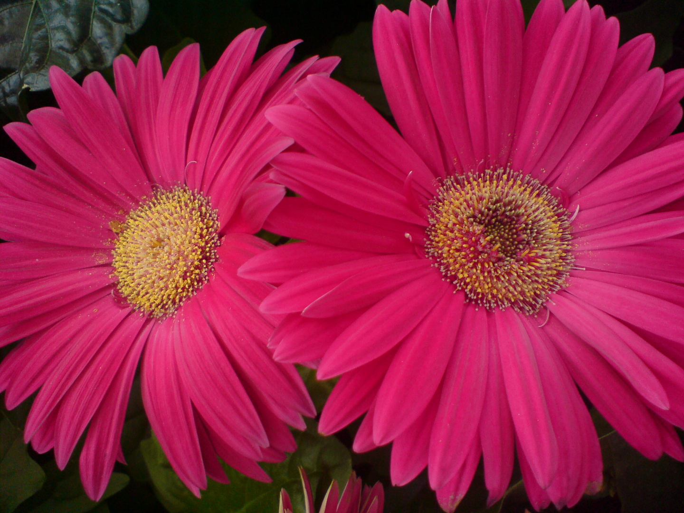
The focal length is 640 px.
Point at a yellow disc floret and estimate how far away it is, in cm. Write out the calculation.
Location: (500, 239)
Opposite edges: (439, 189), (561, 288)
Apparent size = √((561 − 439)² + (288 − 189)²) = 157 px
True size ≈ 3.4 cm
Distance from the camera = focal length × true size / apparent size = 640 × 3.4 / 157 = 13.9 cm
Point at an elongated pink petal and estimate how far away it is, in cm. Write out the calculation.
Location: (496, 422)
Opposite edges: (490, 313), (497, 499)
Apparent size = √((497 − 490)² + (499 − 313)²) = 186 px
True size ≈ 3.2 cm
Distance from the camera = focal length × true size / apparent size = 640 × 3.2 / 186 = 11.0 cm
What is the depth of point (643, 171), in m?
0.12
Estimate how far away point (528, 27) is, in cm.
12.2
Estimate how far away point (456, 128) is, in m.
0.13
